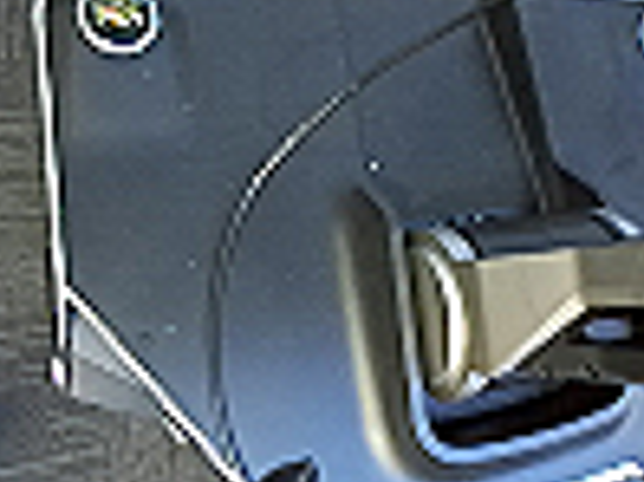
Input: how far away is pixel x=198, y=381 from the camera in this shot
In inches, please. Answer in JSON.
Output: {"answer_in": 15.9}
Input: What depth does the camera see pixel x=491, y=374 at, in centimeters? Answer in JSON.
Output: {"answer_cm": 35.5}
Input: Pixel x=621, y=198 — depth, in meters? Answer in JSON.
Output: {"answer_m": 0.550}
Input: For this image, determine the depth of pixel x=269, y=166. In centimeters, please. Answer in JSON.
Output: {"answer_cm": 44.5}
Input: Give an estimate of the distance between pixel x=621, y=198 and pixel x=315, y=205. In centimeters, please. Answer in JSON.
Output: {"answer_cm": 31.5}
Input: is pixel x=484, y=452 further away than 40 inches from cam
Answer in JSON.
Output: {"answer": false}
